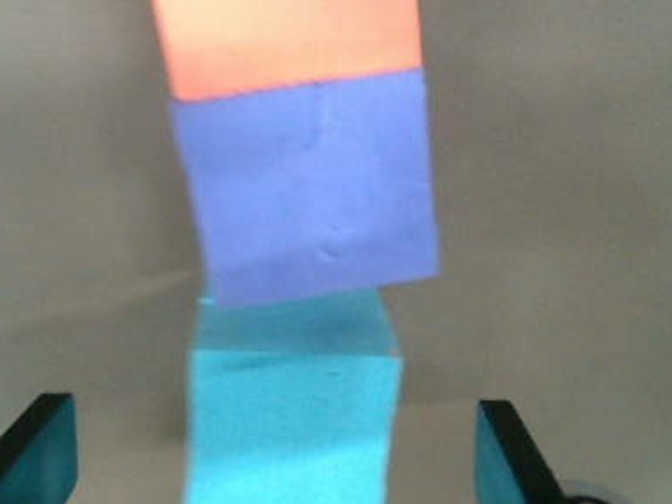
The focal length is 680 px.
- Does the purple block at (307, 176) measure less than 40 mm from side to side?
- No.
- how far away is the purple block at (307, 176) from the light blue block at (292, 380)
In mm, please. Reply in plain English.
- The real-world distance between the light blue block at (292, 380) and the purple block at (307, 176) is approximately 60 mm.
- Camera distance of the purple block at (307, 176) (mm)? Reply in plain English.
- Relative to the camera, the purple block at (307, 176) sits at a depth of 170 mm.
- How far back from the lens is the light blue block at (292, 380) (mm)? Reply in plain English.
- The light blue block at (292, 380) has a depth from the camera of 188 mm.
